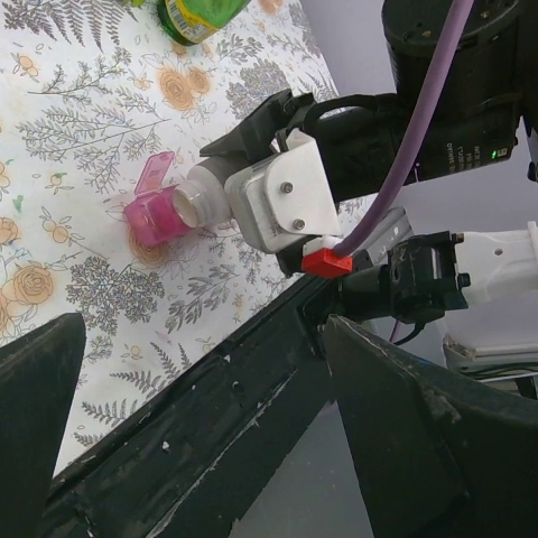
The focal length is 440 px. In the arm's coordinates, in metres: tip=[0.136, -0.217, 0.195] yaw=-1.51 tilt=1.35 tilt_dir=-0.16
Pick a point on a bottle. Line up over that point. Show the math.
Bottle: pixel (188, 21)
Going straight down, the gripper lands at: (5, 378)
Offset right in the image ~ 0.096 m
Offset up in the image ~ 0.347 m
Image right, in the arm's axes = (cos(yaw), sin(yaw)) = (cos(-1.51), sin(-1.51)) = (0.061, -0.998)
Image up, in the arm's axes = (-sin(yaw), cos(yaw)) = (0.998, 0.061)
Move = offset right * image right + offset up * image up = 0.096 * (0.061, -0.998) + 0.347 * (0.998, 0.061) = (0.352, -0.075) m
New position = tip + move = (0.136, -0.217) + (0.352, -0.075) = (0.488, -0.292) m
Distance to move = sqrt(0.352**2 + (-0.075)**2) = 0.360 m
Lined up to begin with (within 0.02 m)? 0.360 >= 0.02, so no
